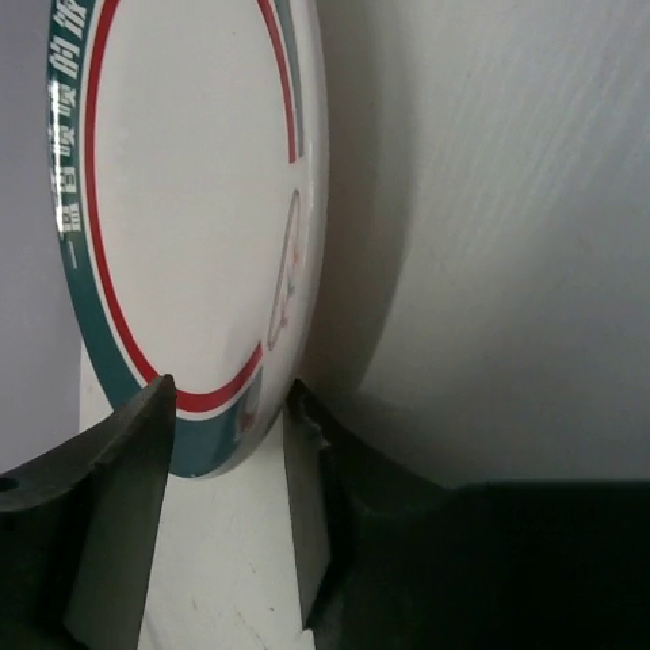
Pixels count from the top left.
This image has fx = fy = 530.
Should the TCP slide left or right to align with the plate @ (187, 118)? left
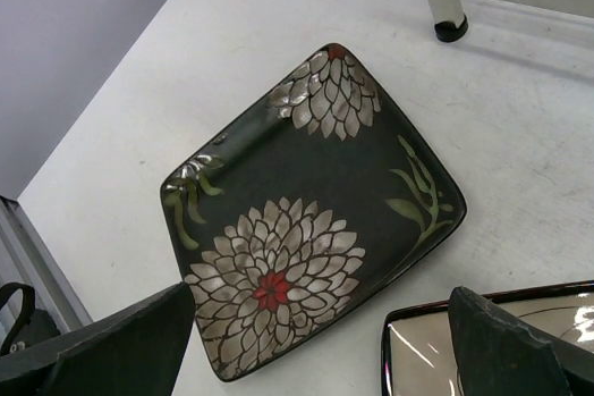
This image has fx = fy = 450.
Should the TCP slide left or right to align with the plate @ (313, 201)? left
